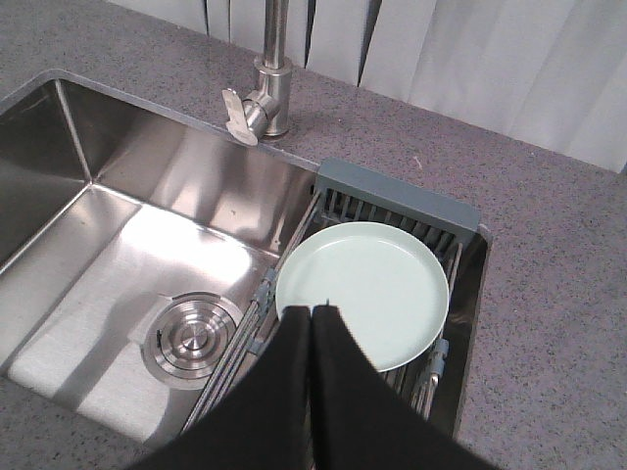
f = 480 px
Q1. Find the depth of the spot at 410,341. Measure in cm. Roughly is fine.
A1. 48 cm

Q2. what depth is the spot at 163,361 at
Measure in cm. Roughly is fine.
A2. 62 cm

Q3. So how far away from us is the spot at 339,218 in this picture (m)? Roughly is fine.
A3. 0.61 m

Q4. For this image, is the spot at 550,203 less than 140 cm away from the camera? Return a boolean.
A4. true

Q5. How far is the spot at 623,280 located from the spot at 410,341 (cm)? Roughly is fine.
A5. 24 cm

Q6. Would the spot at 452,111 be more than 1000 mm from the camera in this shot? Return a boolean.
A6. false

